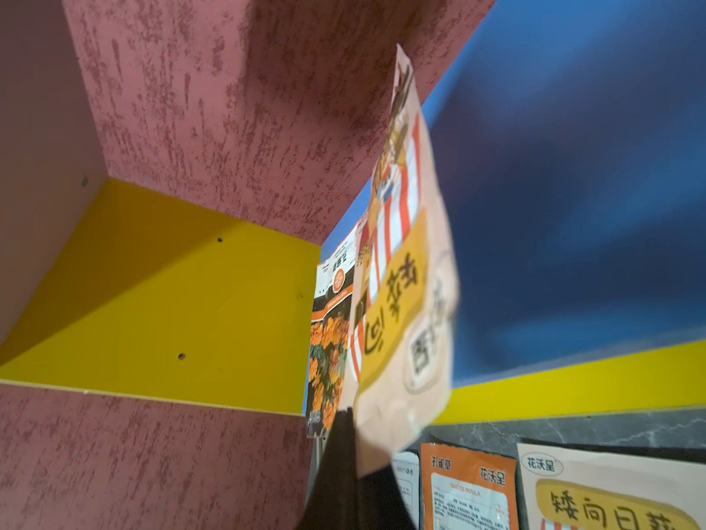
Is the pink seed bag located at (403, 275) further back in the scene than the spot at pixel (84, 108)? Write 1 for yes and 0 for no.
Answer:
0
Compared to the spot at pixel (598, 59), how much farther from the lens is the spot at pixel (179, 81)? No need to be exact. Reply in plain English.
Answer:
The depth gap between the spot at pixel (598, 59) and the farther spot at pixel (179, 81) is 31 cm.
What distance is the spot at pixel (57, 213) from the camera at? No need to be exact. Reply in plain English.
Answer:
The spot at pixel (57, 213) sits 25 cm from the camera.
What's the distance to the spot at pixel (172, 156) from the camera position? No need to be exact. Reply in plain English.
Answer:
Seen from the camera, the spot at pixel (172, 156) lies at a depth of 56 cm.
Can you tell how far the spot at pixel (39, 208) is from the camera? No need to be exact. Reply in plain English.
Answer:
The z-distance from the camera to the spot at pixel (39, 208) is 23 cm.
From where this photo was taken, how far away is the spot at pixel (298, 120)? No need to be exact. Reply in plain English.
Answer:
Seen from the camera, the spot at pixel (298, 120) lies at a depth of 47 cm.
